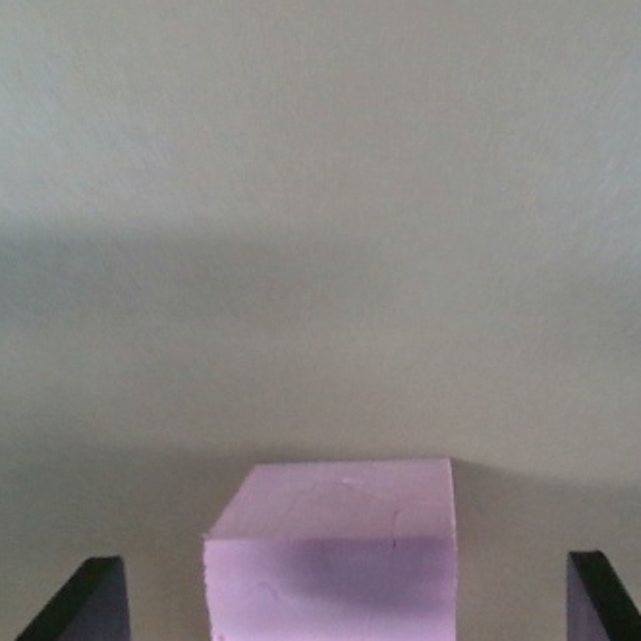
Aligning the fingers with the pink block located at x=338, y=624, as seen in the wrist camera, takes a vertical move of 2.3 cm down.
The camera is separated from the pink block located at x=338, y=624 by 18.0 cm.
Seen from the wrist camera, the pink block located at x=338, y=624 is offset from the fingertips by 0.4 cm left.
